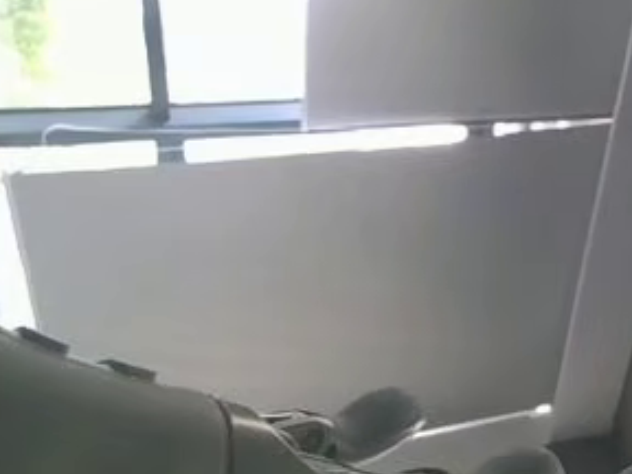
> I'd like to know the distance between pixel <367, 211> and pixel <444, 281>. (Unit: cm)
approximately 32cm
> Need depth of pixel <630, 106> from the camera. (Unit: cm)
approximately 237cm
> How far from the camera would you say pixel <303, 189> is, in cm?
approximately 245cm
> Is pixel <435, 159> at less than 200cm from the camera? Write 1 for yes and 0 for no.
0
